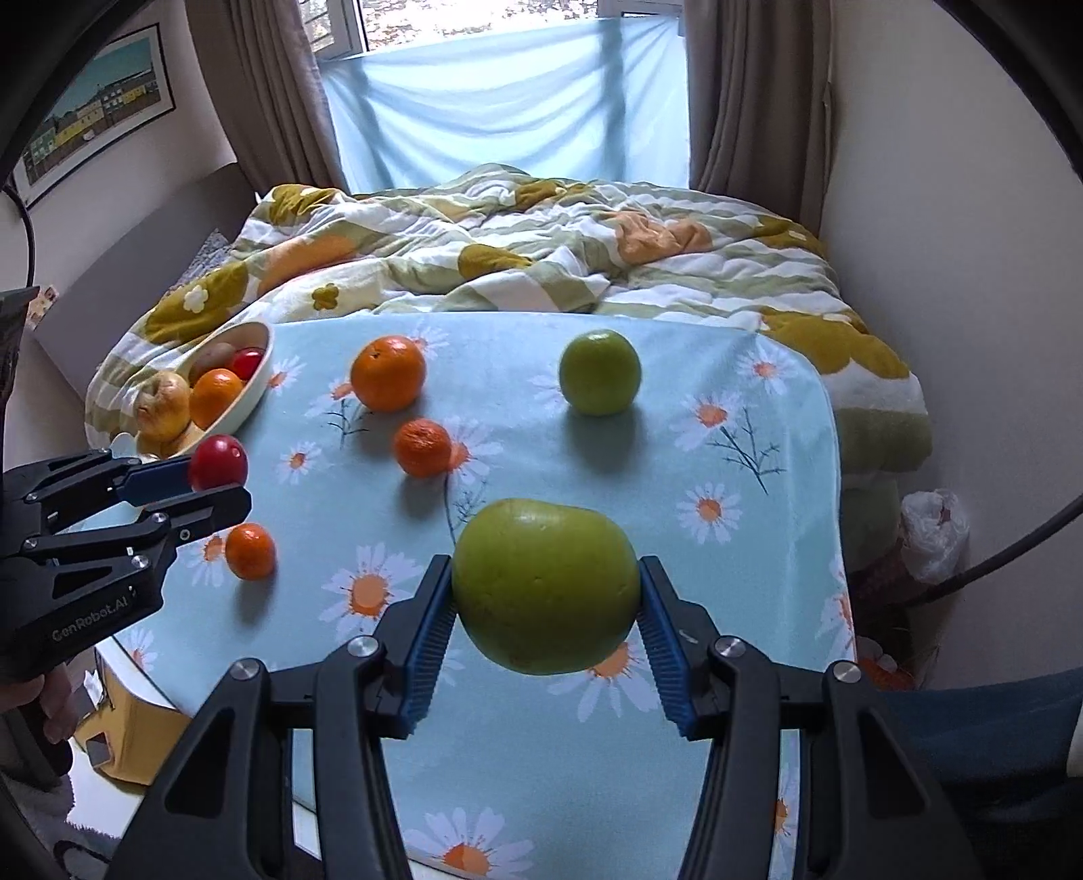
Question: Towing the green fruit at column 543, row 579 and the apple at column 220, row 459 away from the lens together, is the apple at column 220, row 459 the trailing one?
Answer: No.

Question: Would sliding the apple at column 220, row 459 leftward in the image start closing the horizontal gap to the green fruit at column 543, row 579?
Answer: No.

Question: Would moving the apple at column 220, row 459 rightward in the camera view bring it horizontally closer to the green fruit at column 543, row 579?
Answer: Yes.

